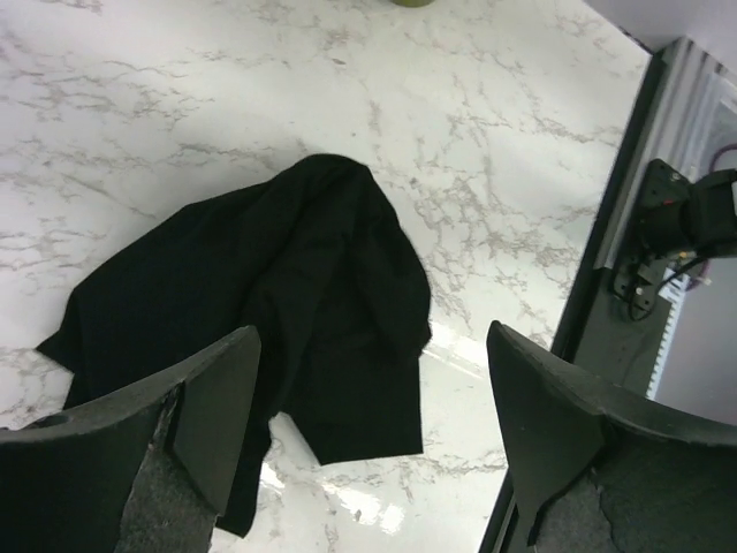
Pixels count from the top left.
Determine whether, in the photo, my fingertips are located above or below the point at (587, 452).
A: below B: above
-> B: above
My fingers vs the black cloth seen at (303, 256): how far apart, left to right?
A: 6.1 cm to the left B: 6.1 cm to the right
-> A: 6.1 cm to the left
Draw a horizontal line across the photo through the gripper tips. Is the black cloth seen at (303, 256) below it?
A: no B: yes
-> A: no
